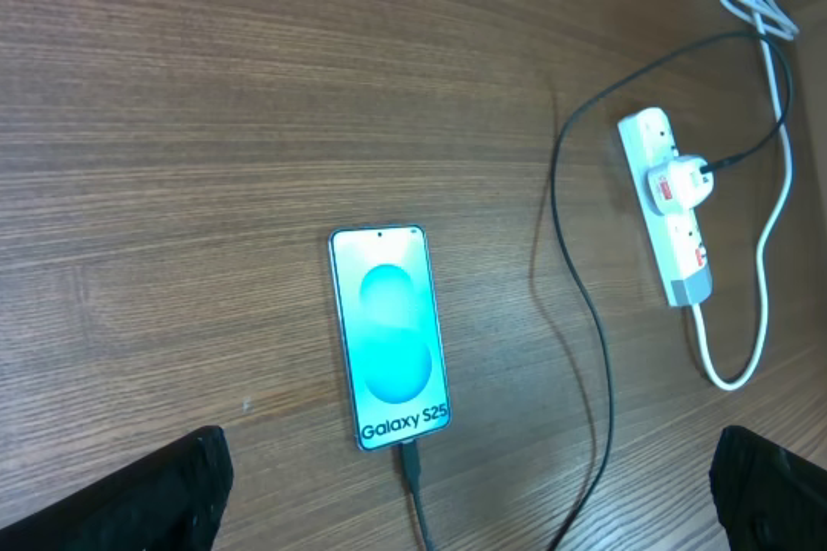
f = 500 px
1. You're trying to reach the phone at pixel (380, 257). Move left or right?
Pretty sure it's left.
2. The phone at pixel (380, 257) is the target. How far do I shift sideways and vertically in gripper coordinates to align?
Move 6.4 centimetres to the left and 6.4 centimetres down.
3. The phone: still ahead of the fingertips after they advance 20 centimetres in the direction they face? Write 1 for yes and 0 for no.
1
